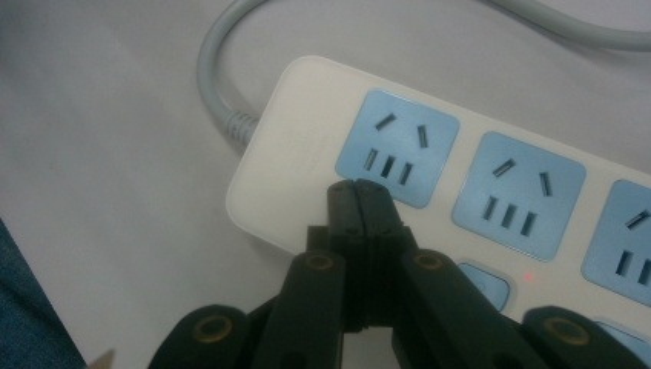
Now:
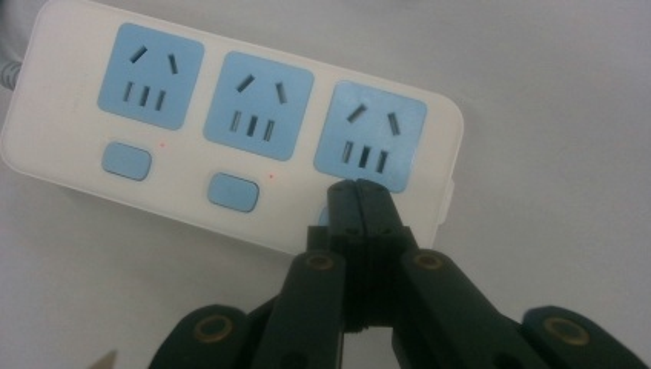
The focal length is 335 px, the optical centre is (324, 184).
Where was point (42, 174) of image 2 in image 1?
[265, 234]
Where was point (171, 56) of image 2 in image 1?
[421, 128]
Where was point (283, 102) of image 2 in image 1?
[547, 194]
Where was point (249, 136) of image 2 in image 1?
[505, 227]
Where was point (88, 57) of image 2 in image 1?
[330, 118]
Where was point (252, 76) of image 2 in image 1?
[513, 161]
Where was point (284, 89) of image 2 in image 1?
[550, 181]
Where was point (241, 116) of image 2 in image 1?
[497, 203]
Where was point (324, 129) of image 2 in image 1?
[596, 233]
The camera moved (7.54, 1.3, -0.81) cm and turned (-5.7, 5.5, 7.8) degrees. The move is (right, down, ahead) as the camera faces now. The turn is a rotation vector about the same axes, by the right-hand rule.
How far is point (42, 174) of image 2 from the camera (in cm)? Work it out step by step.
Same point in image 1: (265, 234)
Lens distortion: small
Corrected for the turn = (265, 234) rotated by (5.7, -5.5, -7.8) degrees = (237, 211)
Parallax in x = 237 − 42 = 195 px
Pixels from centre = 237 − 324 = -87 px
Depth = (focal length × move right − pixels from centre × move ahead) ÷ parallax = (335 × 7.54 − (-87) × (-0.81)) ÷ 195 = (2525.9 − 70.47) ÷ 195 = 2455.43 ÷ 195 = 12.6 cm
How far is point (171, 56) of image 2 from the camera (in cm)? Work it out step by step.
Same point in image 1: (421, 128)
Lens distortion: small
Corrected for the turn = (421, 128) rotated by (5.7, -5.5, -7.8) degrees = (378, 84)
Parallax in x = 378 − 171 = 207 px
Pixels from centre = 378 − 324 = 54 px
Depth = (focal length × move right − pixels from centre × move ahead) ÷ parallax = (335 × 7.54 − 54 × (-0.81)) ÷ 207 = (2525.9 − (-43.74)) ÷ 207 = 2569.64 ÷ 207 = 12.4 cm
